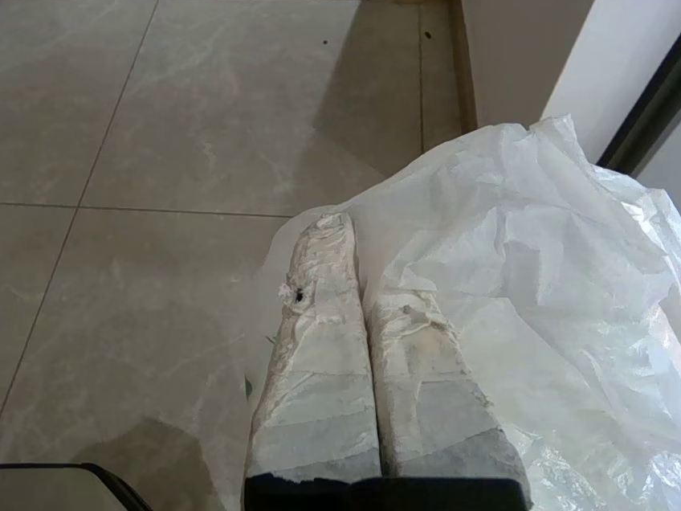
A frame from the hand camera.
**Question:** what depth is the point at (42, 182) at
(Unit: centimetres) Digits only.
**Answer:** 92.6

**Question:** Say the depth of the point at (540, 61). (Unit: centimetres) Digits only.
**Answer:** 62.7

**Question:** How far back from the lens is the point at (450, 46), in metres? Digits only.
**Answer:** 1.115

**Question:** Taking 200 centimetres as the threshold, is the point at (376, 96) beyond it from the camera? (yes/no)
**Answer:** No

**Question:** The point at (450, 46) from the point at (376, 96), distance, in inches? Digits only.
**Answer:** 8.6

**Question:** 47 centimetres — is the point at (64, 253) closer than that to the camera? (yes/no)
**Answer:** No

